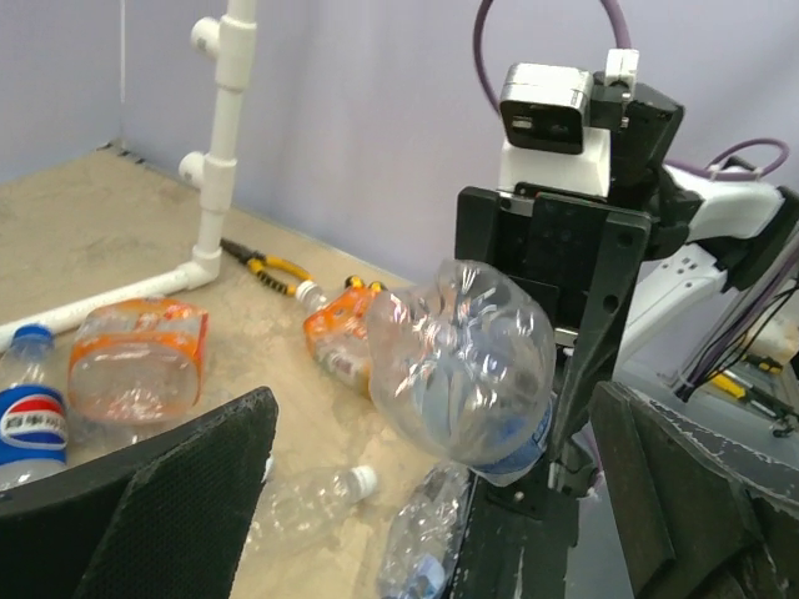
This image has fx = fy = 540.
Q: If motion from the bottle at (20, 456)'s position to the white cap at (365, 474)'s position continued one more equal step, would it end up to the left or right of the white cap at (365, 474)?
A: right
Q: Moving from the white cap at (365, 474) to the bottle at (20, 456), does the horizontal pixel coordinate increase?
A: no
